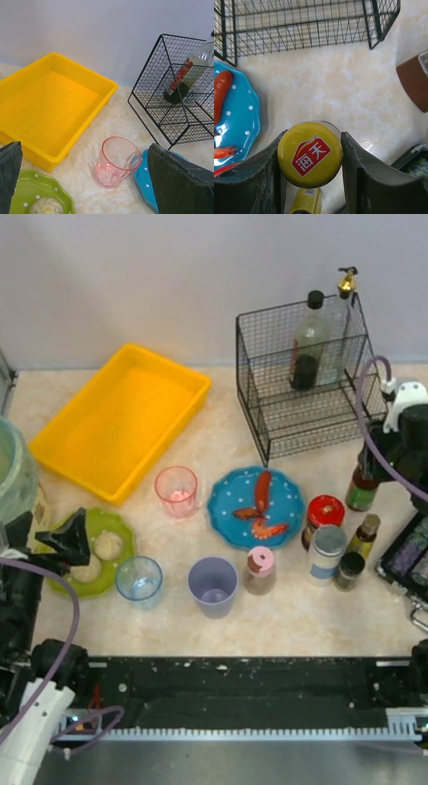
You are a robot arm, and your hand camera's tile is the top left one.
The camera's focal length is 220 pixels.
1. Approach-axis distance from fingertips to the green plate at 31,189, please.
about 8.6 centimetres
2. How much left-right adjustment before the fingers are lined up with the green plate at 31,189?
9.6 centimetres to the left
